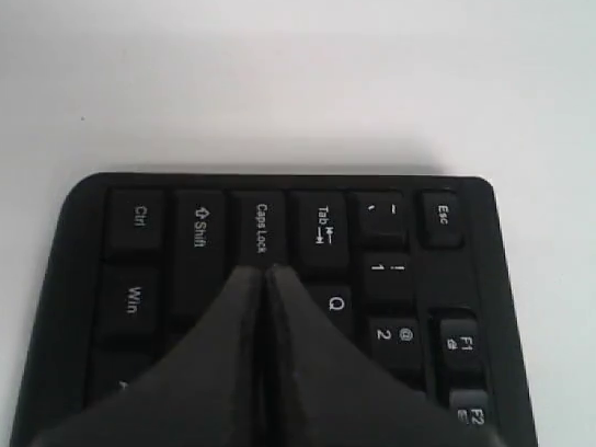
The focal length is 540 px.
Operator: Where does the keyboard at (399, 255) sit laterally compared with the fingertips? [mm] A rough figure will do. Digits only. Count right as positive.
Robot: 43
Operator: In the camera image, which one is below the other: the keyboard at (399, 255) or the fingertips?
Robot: the fingertips
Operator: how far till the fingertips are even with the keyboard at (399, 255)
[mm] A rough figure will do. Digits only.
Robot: 47
